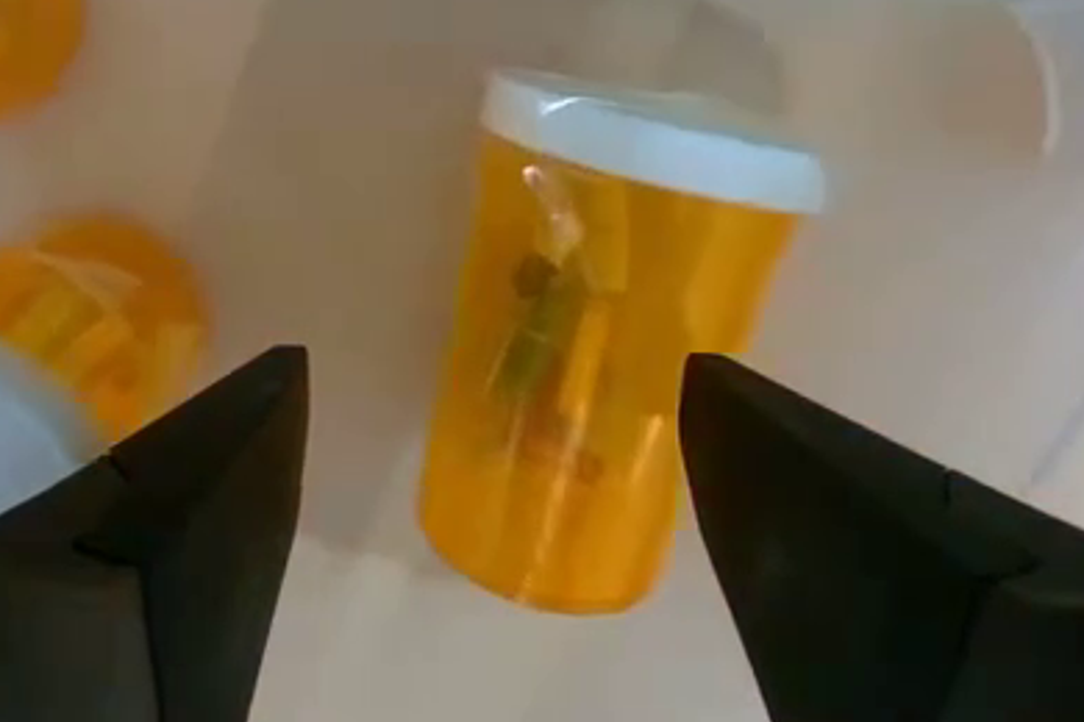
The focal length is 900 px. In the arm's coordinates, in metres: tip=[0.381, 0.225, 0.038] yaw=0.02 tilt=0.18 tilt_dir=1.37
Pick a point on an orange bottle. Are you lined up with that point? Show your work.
Orange bottle: at (590, 356)
Where the gripper would land: (496, 384)
Offset right in the image ≈ 0.011 m
Offset up in the image ≈ 0.005 m
Image right, in the arm's axes = (cos(yaw), sin(yaw)) = (cos(0.02), sin(0.02)) = (1.000, 0.020)
Image up, in the arm's axes = (-sin(yaw), cos(yaw)) = (-0.020, 1.000)
Move = offset right × image right + offset up × image up = 0.011 × (1.000, 0.020) + 0.005 × (-0.020, 1.000) = (0.011, 0.005) m
New position = tip + move = (0.381, 0.225) + (0.011, 0.005) = (0.392, 0.230) m
Distance to move = √(0.011² + 0.005²) = 0.012 m
Lined up (within 0.02 m)? 0.012 < 0.02, so yes
